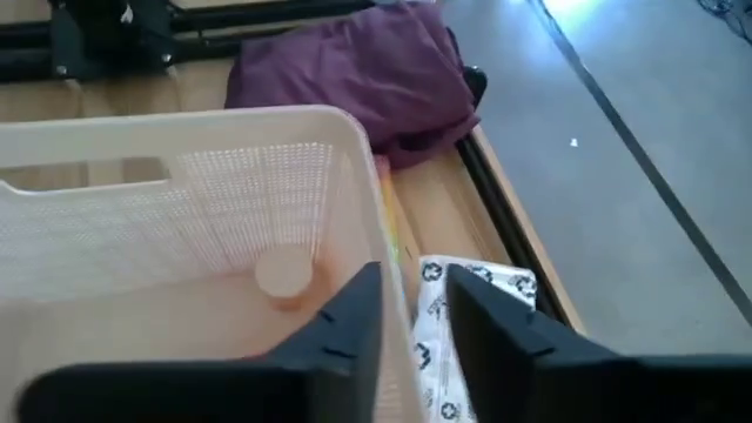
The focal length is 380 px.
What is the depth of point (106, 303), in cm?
32.0
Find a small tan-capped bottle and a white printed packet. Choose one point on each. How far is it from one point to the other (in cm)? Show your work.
Small tan-capped bottle: pixel (284, 276), depth ~ 30.4 cm
White printed packet: pixel (432, 334), depth ~ 32.7 cm
Difference across the image ~ 13.1 cm
Depth difference = 32.7 - 30.4 = 2.3 cm
Straight-line distance = sqrt(difference across the image**2 + depth difference**2) = sqrt(13.1**2 + 2.3**2) = 13.3 cm
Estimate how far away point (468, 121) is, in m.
0.43
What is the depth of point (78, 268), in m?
0.28
